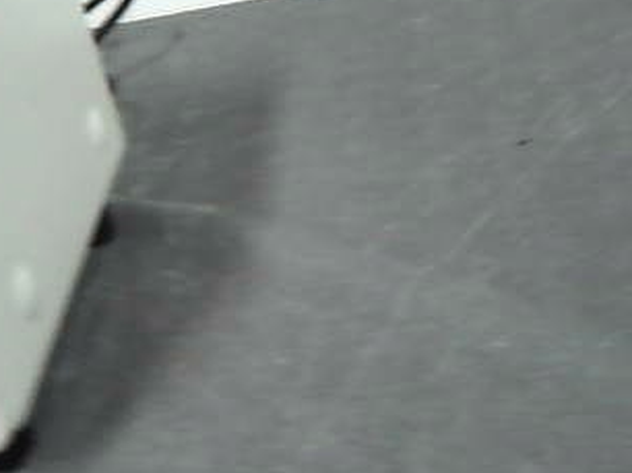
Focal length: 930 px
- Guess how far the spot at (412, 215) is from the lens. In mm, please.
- 404 millimetres
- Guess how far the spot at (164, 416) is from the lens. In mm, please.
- 317 millimetres
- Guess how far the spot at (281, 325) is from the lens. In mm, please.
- 351 millimetres
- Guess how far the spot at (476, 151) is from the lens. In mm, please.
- 444 millimetres
